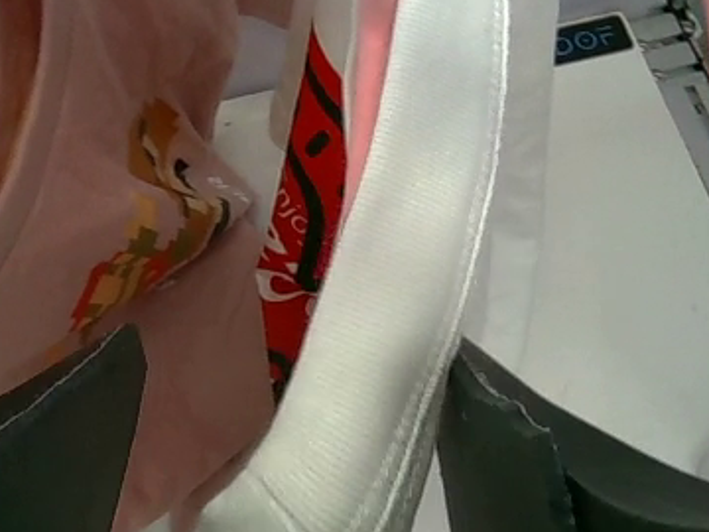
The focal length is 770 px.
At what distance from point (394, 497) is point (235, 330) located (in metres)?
0.360

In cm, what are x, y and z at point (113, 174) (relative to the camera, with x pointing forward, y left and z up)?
(31.8, 10.1, 3.8)

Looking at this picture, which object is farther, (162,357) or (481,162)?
(162,357)

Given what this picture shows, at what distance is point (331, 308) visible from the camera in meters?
0.139

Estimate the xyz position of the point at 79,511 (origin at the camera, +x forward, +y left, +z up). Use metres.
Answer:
(0.114, 0.041, -0.037)

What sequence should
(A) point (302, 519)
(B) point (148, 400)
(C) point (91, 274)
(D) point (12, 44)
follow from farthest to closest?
(B) point (148, 400) > (C) point (91, 274) > (D) point (12, 44) > (A) point (302, 519)

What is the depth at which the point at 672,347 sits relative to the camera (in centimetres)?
51.4

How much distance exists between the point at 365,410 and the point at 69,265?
0.193 meters

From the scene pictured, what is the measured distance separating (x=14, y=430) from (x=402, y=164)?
80 mm

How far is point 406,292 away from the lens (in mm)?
138

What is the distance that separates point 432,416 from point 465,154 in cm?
4.8

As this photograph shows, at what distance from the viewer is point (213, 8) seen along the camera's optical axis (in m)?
0.388

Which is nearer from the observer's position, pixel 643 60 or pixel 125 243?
pixel 125 243

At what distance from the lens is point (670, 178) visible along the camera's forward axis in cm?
56.1

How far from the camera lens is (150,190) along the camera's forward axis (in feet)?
1.151

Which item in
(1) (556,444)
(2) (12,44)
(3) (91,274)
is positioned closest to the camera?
(1) (556,444)

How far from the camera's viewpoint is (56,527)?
0.103 meters

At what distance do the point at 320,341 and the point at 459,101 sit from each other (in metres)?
0.051

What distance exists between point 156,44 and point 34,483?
0.288 metres

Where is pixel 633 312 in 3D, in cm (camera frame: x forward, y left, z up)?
(52.4, -18.6, -3.1)

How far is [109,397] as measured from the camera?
129 mm

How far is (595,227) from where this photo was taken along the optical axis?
54.8cm

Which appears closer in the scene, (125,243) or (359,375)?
(359,375)
